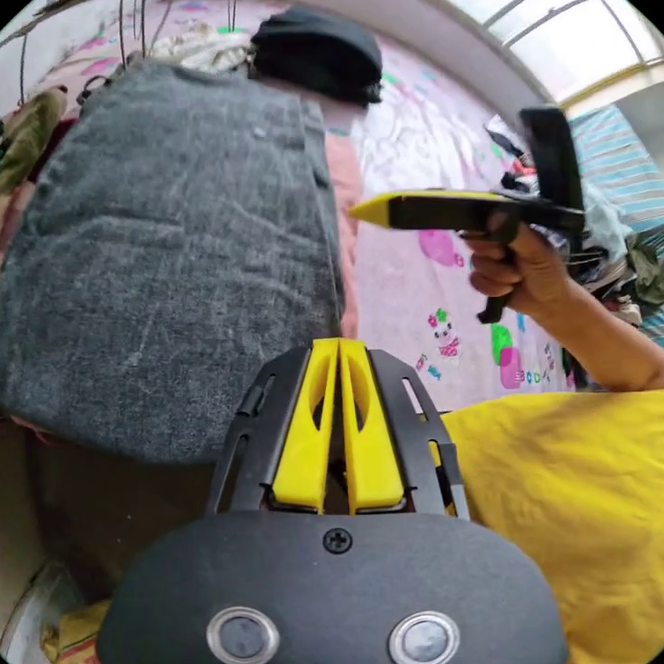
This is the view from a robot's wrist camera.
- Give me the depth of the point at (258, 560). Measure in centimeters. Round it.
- 4 centimeters
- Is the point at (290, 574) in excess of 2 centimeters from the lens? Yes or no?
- yes
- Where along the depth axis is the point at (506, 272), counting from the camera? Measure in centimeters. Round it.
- 16 centimeters
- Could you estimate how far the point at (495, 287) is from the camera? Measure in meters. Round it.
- 0.18 meters
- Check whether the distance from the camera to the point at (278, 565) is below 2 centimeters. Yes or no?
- no
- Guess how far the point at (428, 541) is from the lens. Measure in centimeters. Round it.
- 4 centimeters
